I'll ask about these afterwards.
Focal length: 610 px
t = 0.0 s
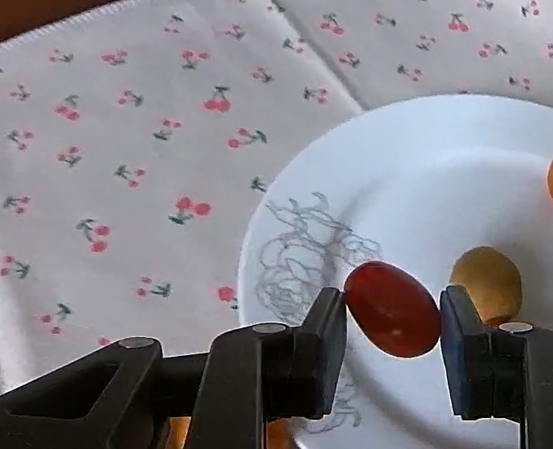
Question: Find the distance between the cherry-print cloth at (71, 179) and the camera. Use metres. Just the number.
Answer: 0.273

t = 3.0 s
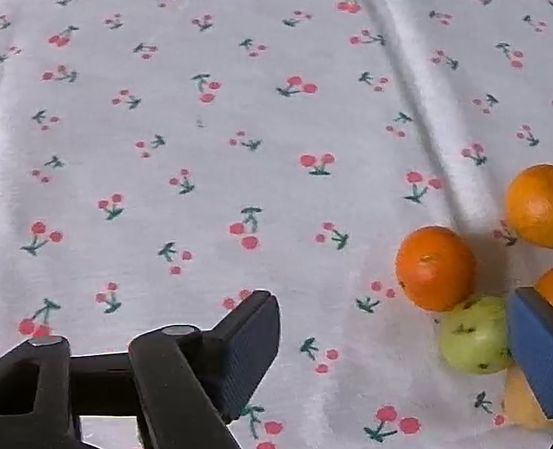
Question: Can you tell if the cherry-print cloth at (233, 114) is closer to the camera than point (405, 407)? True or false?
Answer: false

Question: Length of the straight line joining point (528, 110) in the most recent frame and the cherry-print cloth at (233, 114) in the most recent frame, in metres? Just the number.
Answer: 0.138

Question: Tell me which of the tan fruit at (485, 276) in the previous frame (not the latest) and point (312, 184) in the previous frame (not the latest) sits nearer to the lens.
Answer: tan fruit at (485, 276) in the previous frame (not the latest)

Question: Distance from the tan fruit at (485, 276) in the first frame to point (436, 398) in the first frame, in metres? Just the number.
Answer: 0.047

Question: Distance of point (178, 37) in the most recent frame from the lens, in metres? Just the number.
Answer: 0.298

